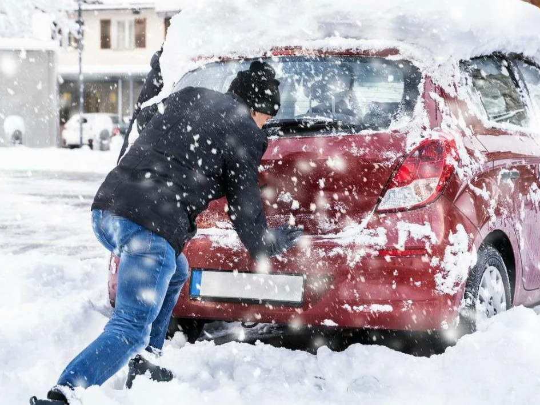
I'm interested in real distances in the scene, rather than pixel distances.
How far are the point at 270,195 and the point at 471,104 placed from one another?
1.15 metres

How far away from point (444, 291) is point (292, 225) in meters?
0.72

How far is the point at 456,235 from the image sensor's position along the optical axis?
351 centimetres

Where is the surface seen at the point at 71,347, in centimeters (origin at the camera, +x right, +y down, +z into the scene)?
(-103, 75, 416)

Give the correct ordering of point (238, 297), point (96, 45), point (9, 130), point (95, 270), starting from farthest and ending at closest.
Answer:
point (96, 45)
point (9, 130)
point (95, 270)
point (238, 297)

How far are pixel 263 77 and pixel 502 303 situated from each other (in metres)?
1.83

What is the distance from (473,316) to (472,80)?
125cm

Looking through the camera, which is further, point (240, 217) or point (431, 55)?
point (431, 55)

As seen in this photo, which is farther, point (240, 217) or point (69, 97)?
point (69, 97)

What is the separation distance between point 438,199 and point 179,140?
1.20 meters

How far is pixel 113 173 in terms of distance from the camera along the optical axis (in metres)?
3.10

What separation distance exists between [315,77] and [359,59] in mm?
234

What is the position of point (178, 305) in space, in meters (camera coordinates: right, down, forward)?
(-0.44, 0.50, 3.86)

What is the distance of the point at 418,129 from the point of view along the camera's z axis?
3581mm

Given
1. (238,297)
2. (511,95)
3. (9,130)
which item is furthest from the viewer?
(9,130)

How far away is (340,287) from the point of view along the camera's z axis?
3513 mm

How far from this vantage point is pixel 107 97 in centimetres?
4611

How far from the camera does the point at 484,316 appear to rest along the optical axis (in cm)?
385

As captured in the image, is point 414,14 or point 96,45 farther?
point 96,45

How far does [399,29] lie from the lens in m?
3.81

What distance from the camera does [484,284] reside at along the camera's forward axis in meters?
3.86

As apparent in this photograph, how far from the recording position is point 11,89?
31.6 meters

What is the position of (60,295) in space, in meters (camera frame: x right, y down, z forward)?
(-1.38, 0.61, 5.28)
